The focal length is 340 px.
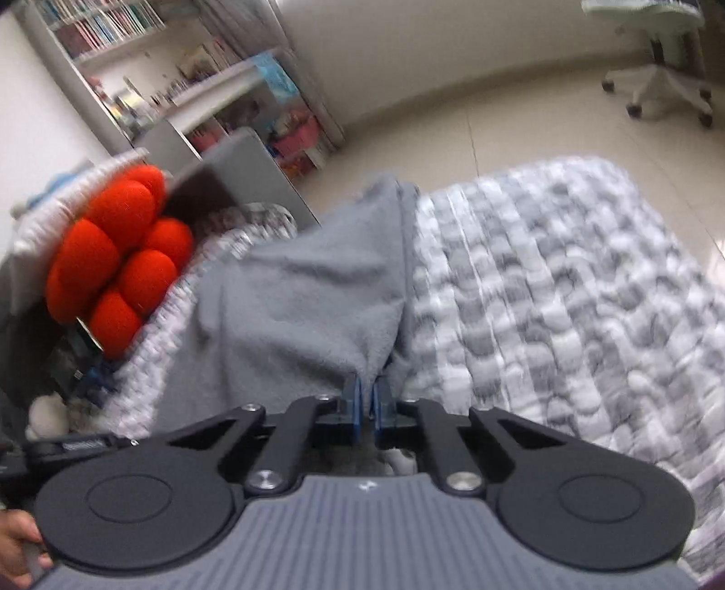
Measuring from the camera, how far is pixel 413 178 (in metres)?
1.259

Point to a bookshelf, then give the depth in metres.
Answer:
[136, 67], 1.138 metres

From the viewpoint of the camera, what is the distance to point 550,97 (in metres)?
1.204

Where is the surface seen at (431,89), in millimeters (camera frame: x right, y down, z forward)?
(392, -1181, 1652)

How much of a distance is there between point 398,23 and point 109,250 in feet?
5.821

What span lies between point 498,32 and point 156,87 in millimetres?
1821

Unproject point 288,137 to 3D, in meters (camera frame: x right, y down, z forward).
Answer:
(-0.410, -0.876, 1.705)

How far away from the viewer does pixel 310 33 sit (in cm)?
148.1

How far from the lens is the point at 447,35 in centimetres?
138.5

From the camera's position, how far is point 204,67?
4.579 ft

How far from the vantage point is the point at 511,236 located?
0.756ft

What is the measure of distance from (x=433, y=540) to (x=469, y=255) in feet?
0.733

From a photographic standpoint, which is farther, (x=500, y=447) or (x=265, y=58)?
(x=265, y=58)

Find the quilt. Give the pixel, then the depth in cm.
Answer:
[568,317], 17.0 cm

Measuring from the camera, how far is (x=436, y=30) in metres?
1.374

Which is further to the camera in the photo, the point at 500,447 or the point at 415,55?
the point at 415,55

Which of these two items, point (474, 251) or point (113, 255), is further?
point (113, 255)

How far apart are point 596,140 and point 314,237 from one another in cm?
112.2

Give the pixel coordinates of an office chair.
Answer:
(659, 67)

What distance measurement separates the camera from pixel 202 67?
1.390 m
